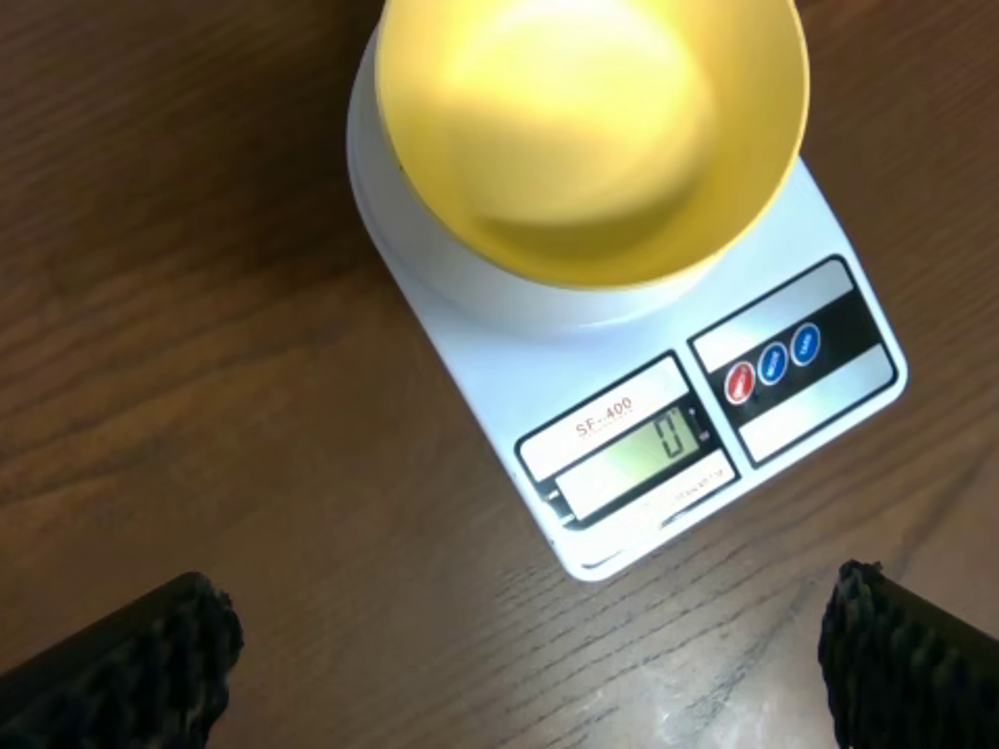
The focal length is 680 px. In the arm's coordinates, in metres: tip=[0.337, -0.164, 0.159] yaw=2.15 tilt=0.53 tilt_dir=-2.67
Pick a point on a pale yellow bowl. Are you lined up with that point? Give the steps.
Pale yellow bowl: pixel (596, 117)
Where the gripper would land: (503, 497)
Offset right in the picture ≈ 0.027 m
Offset up in the picture ≈ 0.128 m
Picture right, in the arm's axes = (cos(yaw), sin(yaw)) = (cos(2.15), sin(2.15)) = (-0.547, 0.837)
Picture up, in the arm's axes = (-sin(yaw), cos(yaw)) = (-0.837, -0.547)
Move = offset right × picture right + offset up × picture up = 0.027 × (-0.547, 0.837) + 0.128 × (-0.837, -0.547) = (-0.122, -0.047) m
Target = tip + move = (0.337, -0.164) + (-0.122, -0.047) = (0.215, -0.211) m
Length of the move = √((-0.122)² + (-0.047)²) = 0.131 m
Lined up (within 0.02 m)? 0.131 ≥ 0.02, so no
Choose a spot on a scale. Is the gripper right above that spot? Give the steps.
Scale: pixel (650, 406)
Where the gripper would land: (503, 497)
Offset right in the picture ≈ 0.051 m
Offset up in the picture ≈ 0.035 m
Picture right, in the arm's axes = (cos(yaw), sin(yaw)) = (cos(2.15), sin(2.15)) = (-0.547, 0.837)
Picture up, in the arm's axes = (-sin(yaw), cos(yaw)) = (-0.837, -0.547)
Move = offset right × picture right + offset up × picture up = 0.051 × (-0.547, 0.837) + 0.035 × (-0.837, -0.547) = (-0.057, 0.024) m
Target = tip + move = (0.337, -0.164) + (-0.057, 0.024) = (0.280, -0.140) m
Length of the move = √((-0.057)² + 0.024²) = 0.062 m
Lined up (within 0.02 m)? 0.062 ≥ 0.02, so no
